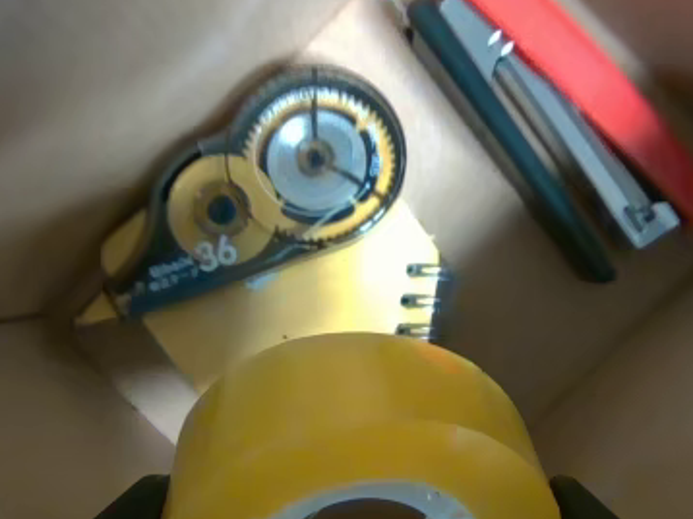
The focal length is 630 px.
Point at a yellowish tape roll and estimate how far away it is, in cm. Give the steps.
Location: (355, 415)
Edges: (171, 485), (546, 485)
Apparent span = 546 - 171 = 375 px
True span ≈ 4.5 cm
Distance = focal length * true span / apparent span = 630 * 4.5 / 375 = 7.6 cm
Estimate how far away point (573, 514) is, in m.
0.080
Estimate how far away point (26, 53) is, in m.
0.102
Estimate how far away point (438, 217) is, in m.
0.182
